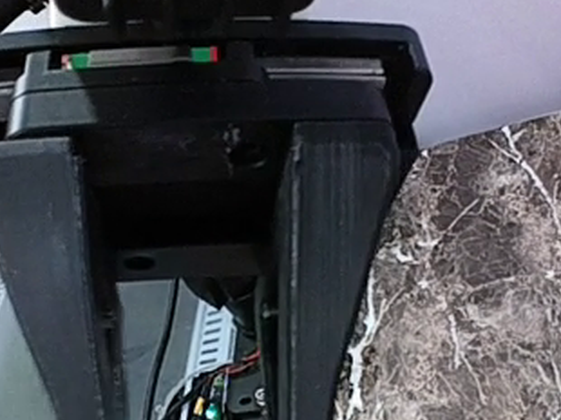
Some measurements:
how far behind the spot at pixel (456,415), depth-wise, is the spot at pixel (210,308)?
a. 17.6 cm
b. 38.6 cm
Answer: a
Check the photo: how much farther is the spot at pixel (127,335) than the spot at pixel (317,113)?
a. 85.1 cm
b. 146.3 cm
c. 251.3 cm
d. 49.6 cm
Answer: d
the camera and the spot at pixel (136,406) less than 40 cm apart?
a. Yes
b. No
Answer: b
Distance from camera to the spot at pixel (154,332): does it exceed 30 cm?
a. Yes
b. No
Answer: a
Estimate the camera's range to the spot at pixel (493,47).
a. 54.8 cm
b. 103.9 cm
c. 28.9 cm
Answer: a
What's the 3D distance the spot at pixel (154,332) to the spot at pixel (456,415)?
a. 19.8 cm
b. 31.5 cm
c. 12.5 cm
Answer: b
